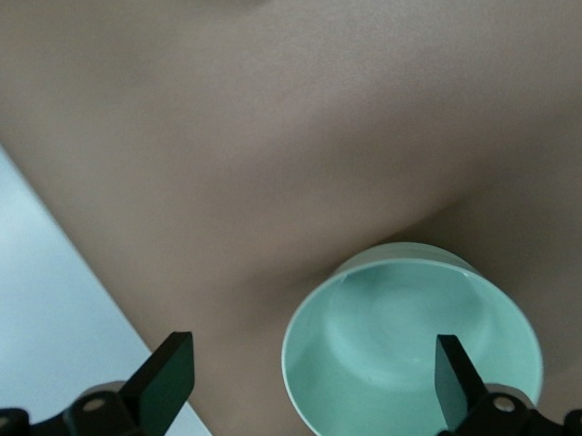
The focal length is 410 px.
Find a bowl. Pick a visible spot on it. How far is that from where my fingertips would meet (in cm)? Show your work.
Where the fingertips would meet: at (316, 341), depth ≈ 16.4 cm
Bowl: at (413, 346), depth ≈ 22.9 cm
Ahead = object depth - fingertip depth = 22.9 - 16.4 = 6.5 cm
Right of the fingertips ≈ 5.0 cm
Down from the fingertips ≈ 2.7 cm
Total distance = sqrt(ahead^2 + right^2 + down^2) = sqrt(6.5^2 + 5.0^2 + 2.7^2) = 8.6 cm
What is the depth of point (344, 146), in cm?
20.1
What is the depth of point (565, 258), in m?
0.21
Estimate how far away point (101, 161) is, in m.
0.22
